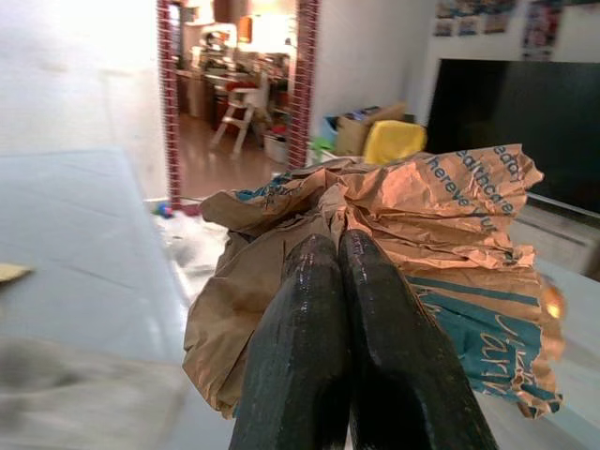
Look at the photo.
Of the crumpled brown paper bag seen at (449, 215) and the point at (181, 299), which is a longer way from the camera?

That would be the point at (181, 299).

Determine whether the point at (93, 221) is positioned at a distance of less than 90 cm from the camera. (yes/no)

yes

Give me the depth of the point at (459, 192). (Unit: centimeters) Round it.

The point at (459, 192) sits about 13 cm away.

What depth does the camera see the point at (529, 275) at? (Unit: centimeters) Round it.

About 13 cm from the camera.

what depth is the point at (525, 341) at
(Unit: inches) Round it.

Close to 4 in.

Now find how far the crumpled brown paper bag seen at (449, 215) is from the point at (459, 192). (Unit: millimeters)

Looks like 8 mm.

